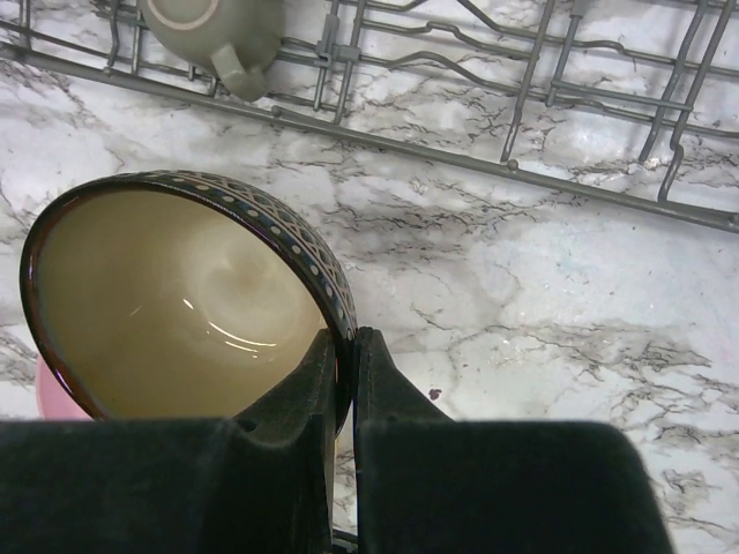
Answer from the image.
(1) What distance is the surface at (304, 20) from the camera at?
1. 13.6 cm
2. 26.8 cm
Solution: 2. 26.8 cm
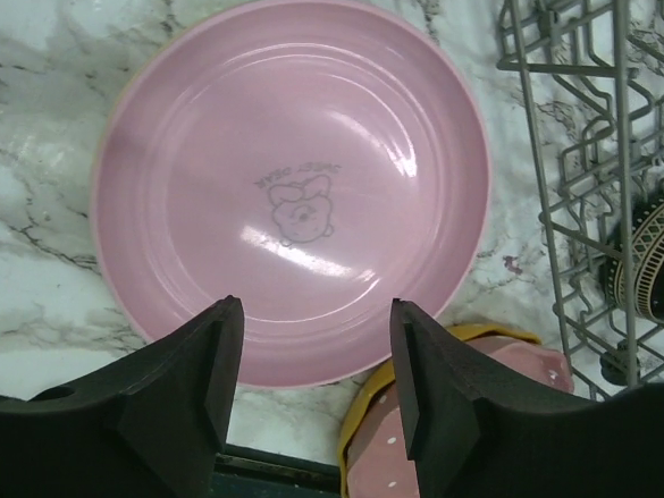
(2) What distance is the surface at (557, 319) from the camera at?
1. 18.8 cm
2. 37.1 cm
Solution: 2. 37.1 cm
